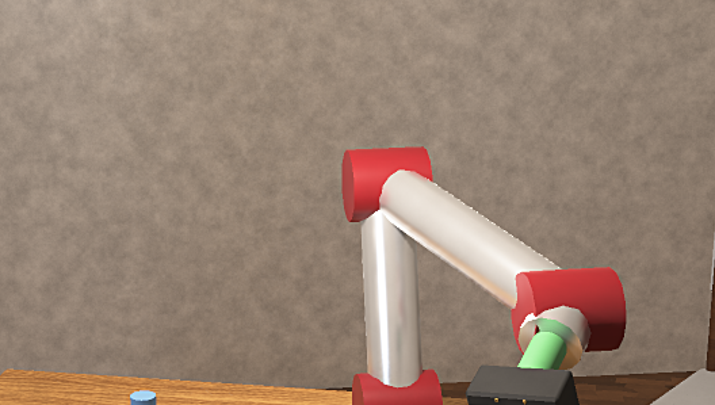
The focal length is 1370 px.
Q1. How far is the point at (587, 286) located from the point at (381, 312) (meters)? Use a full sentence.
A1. The distance from the point at (587, 286) to the point at (381, 312) is 0.37 m.

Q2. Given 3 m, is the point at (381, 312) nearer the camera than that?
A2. yes

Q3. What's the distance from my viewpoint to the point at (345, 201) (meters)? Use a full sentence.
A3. The photo places the point at (345, 201) at a depth of 2.02 m.

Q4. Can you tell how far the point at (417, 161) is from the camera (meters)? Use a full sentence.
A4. Along the camera's viewing axis, the point at (417, 161) is 1.97 m out.

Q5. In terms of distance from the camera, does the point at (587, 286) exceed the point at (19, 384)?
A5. no

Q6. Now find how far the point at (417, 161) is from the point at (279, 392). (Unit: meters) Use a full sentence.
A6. Taking depth into account, the point at (279, 392) and the point at (417, 161) are 0.62 m apart.

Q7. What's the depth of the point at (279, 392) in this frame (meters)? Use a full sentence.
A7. In camera coordinates, the point at (279, 392) has a depth of 2.39 m.

